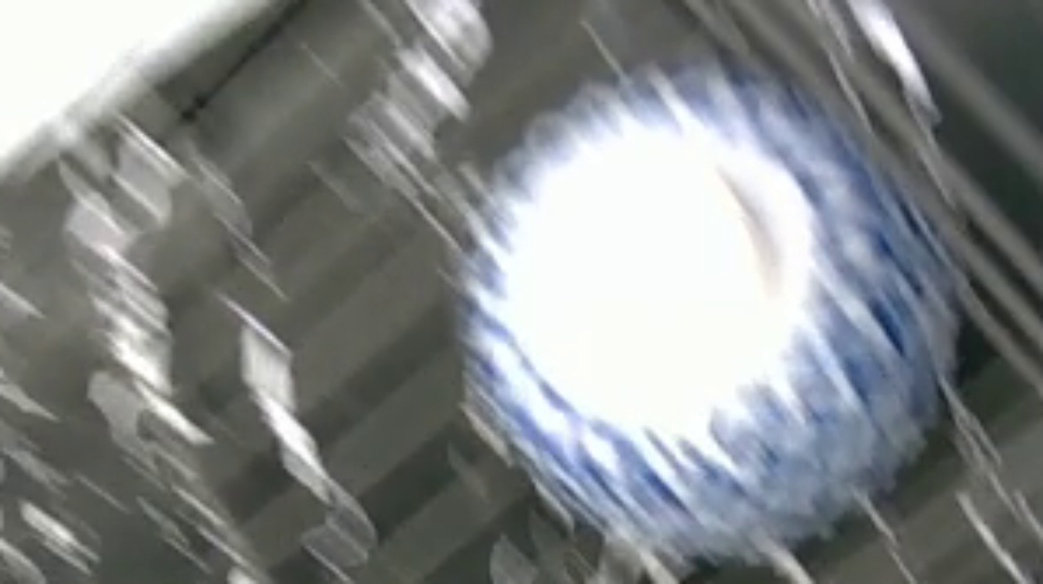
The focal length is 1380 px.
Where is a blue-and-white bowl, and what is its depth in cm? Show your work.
Pixel: (705, 298)
Endpoints: (532, 471), (867, 162)
Apparent size = √((867 − 532)² + (471 − 162)²) = 456 px
Actual size ≈ 10.1 cm
Distance from the camera = focal length × actual size / apparent size = 1380 × 10.1 / 456 = 30.6 cm
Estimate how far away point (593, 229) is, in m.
0.31
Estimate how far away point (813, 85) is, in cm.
36.3
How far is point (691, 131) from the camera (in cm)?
30.2
